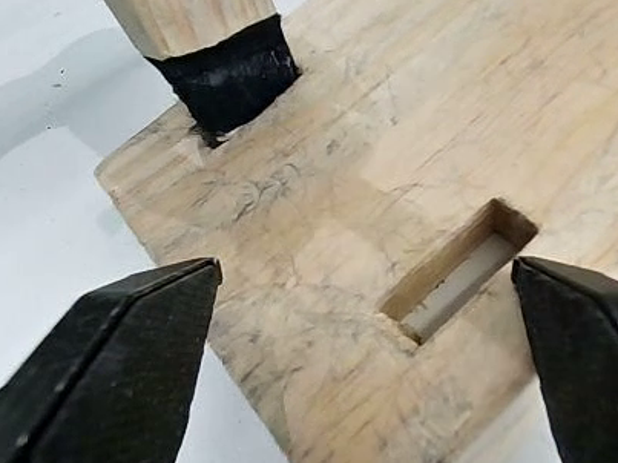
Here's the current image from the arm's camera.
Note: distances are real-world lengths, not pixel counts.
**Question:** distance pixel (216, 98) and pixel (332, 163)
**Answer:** Close to 4.9 cm.

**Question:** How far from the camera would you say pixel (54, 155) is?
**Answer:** 23.5 cm or so.

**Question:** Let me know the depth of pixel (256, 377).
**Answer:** Depth: 10.7 cm.

